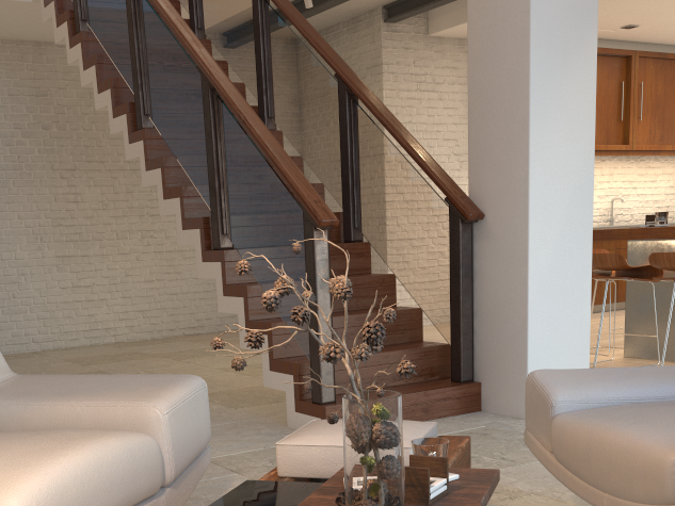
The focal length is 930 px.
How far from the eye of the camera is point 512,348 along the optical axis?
4.83m

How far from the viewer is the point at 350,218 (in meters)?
5.87

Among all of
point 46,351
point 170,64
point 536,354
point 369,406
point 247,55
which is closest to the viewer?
point 369,406

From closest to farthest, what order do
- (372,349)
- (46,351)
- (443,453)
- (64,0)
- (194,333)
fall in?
(372,349)
(443,453)
(64,0)
(46,351)
(194,333)

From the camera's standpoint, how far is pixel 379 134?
5648 mm

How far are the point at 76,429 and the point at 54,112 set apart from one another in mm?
7062

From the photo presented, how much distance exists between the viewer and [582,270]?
493cm

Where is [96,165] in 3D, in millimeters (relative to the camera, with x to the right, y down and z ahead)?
(-2382, -839, 9555)

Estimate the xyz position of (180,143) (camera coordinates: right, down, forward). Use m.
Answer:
(-0.94, -0.63, 5.81)

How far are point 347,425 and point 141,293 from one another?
8245mm

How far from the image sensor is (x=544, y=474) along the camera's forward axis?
12.0 feet

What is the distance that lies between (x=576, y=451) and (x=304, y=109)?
407 centimetres

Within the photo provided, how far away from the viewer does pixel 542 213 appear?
15.7ft

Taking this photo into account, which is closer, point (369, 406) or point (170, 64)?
point (369, 406)

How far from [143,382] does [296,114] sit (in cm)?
353

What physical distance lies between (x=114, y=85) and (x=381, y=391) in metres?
5.27

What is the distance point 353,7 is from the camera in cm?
955

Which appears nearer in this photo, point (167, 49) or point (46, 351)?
point (167, 49)

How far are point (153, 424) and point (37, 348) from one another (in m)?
6.72

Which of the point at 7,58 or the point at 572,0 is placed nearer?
the point at 572,0

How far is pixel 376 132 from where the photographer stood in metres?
5.67

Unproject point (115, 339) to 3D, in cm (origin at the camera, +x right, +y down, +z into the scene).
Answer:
(-229, 87, 959)

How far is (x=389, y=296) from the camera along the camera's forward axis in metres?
5.63
